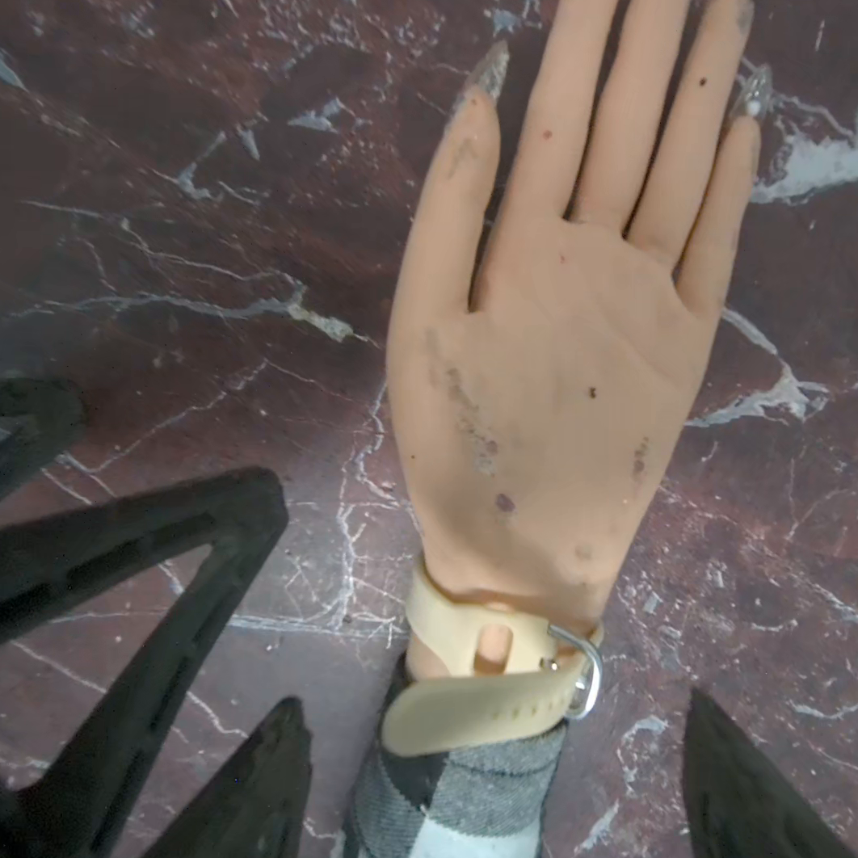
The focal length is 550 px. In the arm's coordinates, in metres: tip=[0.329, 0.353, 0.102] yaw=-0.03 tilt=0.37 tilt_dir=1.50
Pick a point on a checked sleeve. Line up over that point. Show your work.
Checked sleeve: pixel (452, 826)
Going straight down, the gripper lands at: (493, 619)
Error right in the image ≈ -0.010 m
Error up in the image ≈ -0.052 m
Image right, in the arm's axes = (cos(yaw), sin(yaw)) = (cos(-0.03), sin(-0.03)) = (1.000, -0.030)
Image up, in the arm's axes = (-sin(yaw), cos(yaw)) = (0.030, 1.000)
Move = error right * image right + error up * image up = -0.010 * (1.000, -0.030) + (-0.052) * (0.030, 1.000) = (-0.012, -0.052) m
New position = tip + move = (0.329, 0.353) + (-0.012, -0.052) = (0.317, 0.301) m
Length of the move = sqrt((-0.012)^2 + (-0.052)^2) = 0.053 m
Lined up to begin with (within 0.02 m)? 0.053 >= 0.02, so no
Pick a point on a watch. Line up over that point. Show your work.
Watch: pixel (485, 715)
Going straight down, the gripper lands at: (493, 619)
Error right in the image ≈ -0.001 m
Error up in the image ≈ -0.018 m
Image right, in the arm's axes = (cos(yaw), sin(yaw)) = (cos(-0.03), sin(-0.03)) = (1.000, -0.030)
Image up, in the arm's axes = (-sin(yaw), cos(yaw)) = (0.030, 1.000)
Move = error right * image right + error up * image up = -0.001 * (1.000, -0.030) + (-0.018) * (0.030, 1.000) = (-0.002, -0.018) m
New position = tip + move = (0.329, 0.353) + (-0.002, -0.018) = (0.327, 0.335) m
Length of the move = sqrt((-0.002)^2 + (-0.018)^2) = 0.018 m
Lined up to begin with (within 0.02 m)? 0.018 < 0.02, so yes
